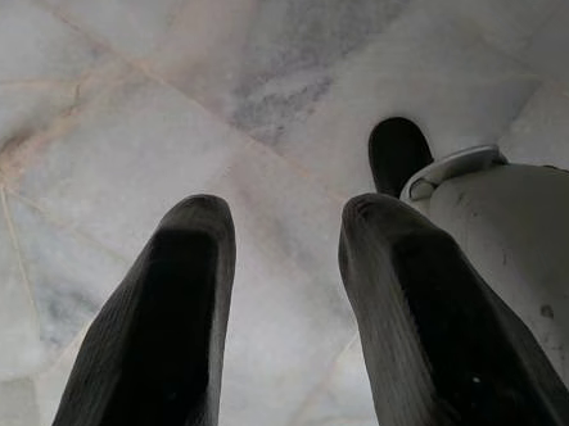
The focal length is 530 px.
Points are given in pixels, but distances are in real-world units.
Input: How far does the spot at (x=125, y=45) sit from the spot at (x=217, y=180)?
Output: About 22.2 centimetres.
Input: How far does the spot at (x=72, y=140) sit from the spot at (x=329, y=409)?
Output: About 50.1 centimetres.
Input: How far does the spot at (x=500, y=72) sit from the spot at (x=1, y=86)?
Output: About 66.7 centimetres.
